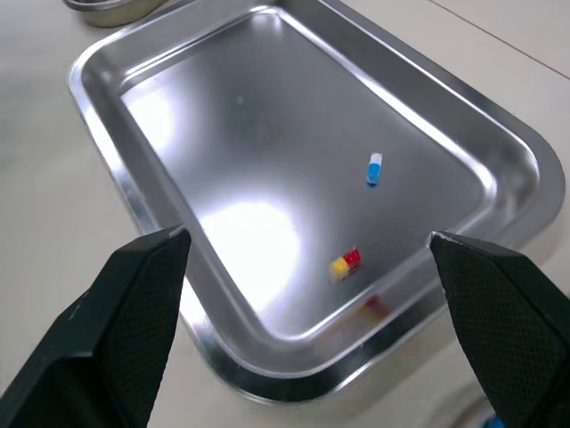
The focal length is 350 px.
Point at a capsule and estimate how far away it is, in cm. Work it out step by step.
Location: (349, 262)
Endpoints: (332, 275), (358, 252)
Size in the image = √((358 − 332)² + (275 − 252)²) = 35 px
Real size ≈ 1.9 cm
Distance from the camera = focal length × real size ÷ size in the image = 350 × 1.9 ÷ 35 = 19.0 cm
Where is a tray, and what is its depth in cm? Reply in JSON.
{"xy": [238, 115], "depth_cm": 25.7}
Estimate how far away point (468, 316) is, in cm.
8.3
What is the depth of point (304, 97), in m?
0.258
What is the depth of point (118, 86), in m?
0.287
